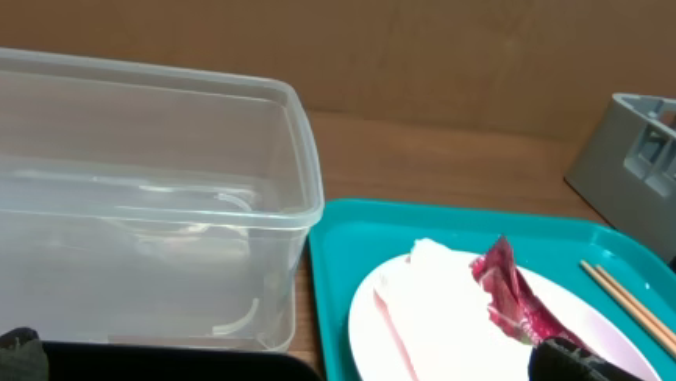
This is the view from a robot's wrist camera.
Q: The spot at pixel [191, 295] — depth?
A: 0.267 metres
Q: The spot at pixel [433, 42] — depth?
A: 0.598 metres
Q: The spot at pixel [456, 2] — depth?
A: 0.577 metres
